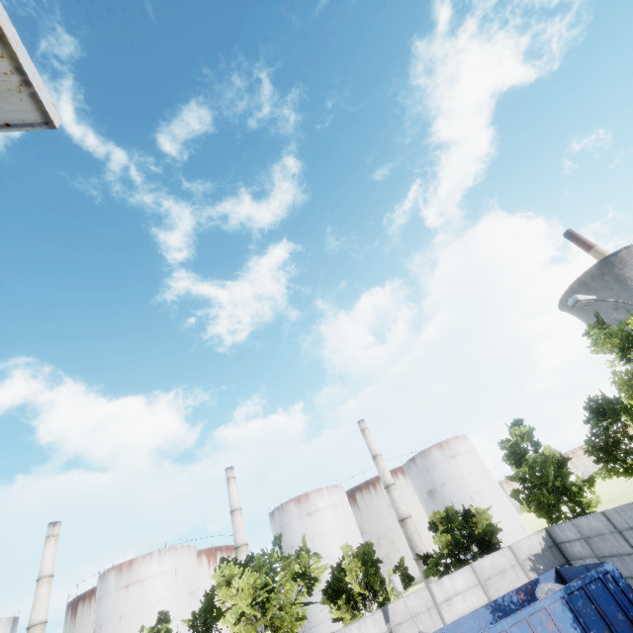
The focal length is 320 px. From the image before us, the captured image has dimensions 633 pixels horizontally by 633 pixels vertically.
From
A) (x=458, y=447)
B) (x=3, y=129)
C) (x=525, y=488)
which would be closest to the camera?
(x=3, y=129)

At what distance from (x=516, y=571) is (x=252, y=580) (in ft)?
54.2

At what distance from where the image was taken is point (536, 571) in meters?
19.3

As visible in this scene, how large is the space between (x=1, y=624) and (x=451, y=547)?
61.5 metres

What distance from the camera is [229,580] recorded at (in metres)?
20.9

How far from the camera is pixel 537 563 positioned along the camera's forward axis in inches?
771

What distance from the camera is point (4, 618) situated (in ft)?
142

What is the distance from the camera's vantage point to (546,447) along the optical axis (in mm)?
23453

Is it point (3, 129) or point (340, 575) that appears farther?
point (340, 575)

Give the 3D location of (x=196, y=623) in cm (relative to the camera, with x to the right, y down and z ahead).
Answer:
(-819, 2094, 2158)

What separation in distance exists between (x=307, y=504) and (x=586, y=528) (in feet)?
124

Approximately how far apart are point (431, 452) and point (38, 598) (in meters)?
57.9

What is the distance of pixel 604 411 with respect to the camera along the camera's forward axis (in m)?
20.1

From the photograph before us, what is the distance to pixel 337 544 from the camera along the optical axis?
44625 mm

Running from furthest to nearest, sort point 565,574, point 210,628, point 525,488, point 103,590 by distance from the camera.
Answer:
point 103,590
point 525,488
point 210,628
point 565,574

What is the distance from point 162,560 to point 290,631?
3394cm

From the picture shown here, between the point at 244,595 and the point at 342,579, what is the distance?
6.51 meters

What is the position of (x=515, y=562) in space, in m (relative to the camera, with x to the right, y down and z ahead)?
(12.36, 15.24, 19.62)

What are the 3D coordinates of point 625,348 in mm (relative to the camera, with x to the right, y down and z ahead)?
(14565, 1515, 14914)

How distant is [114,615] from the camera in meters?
39.7

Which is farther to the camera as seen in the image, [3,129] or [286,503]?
[286,503]

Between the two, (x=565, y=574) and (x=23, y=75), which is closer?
(x=23, y=75)

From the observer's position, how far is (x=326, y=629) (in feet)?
128
